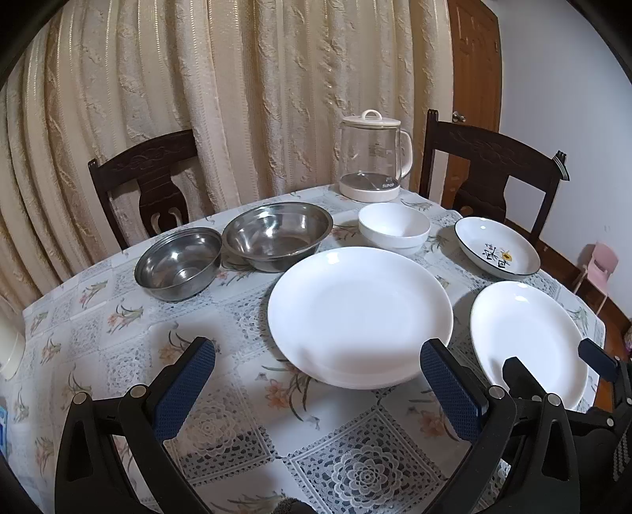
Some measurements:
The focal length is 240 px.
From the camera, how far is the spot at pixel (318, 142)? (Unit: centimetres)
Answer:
77.7
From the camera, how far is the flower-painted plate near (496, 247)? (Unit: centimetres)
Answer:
36.2
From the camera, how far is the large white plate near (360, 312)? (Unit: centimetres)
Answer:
28.0
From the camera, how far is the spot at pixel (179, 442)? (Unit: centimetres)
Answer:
15.6
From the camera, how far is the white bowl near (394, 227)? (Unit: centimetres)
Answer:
39.6
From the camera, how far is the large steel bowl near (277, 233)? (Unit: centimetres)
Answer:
39.6
